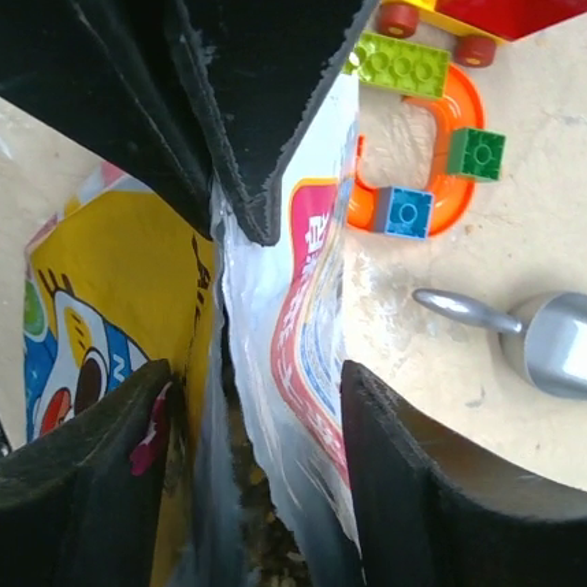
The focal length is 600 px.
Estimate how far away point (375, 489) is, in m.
0.103
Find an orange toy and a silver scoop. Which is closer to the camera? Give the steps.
Orange toy: pixel (457, 111), depth ≈ 42.1 cm
Silver scoop: pixel (575, 348), depth ≈ 47.2 cm
Compare the depths: 42.1 < 47.2
Answer: orange toy
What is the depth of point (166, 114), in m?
0.074
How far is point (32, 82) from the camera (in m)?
0.067
